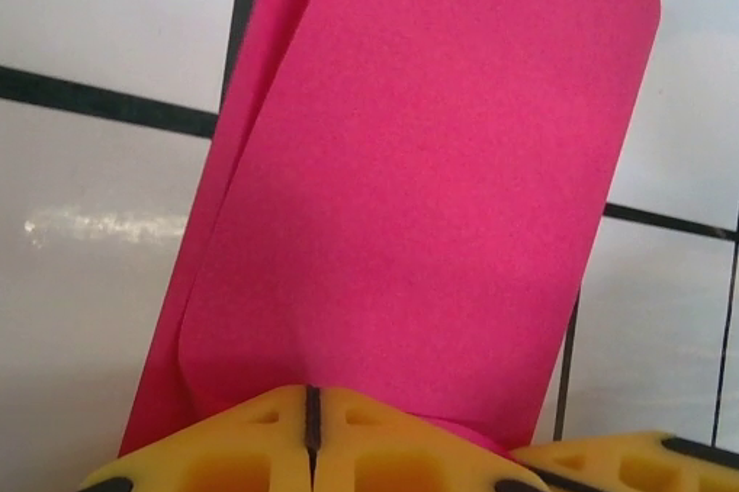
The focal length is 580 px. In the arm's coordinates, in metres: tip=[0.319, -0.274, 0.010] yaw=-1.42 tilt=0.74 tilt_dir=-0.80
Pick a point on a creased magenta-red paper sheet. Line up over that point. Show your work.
Creased magenta-red paper sheet: pixel (421, 126)
Going straight down, the gripper lands at: (300, 408)
Error right in the picture ≈ 0.025 m
Error up in the picture ≈ 0.048 m
Picture right, in the arm's axes = (cos(yaw), sin(yaw)) = (cos(-1.42), sin(-1.42)) = (0.150, -0.989)
Picture up, in the arm's axes = (-sin(yaw), cos(yaw)) = (0.989, 0.150)
Move = error right · picture right + error up · picture up = 0.025 · (0.150, -0.989) + 0.048 · (0.989, 0.150) = (0.051, -0.018) m
New position = tip + move = (0.319, -0.274) + (0.051, -0.018) = (0.370, -0.292) m
Distance to move = √(0.051² + (-0.018)²) = 0.054 m
Lined up to begin with (within 0.02 m)? 0.054 ≥ 0.02, so no
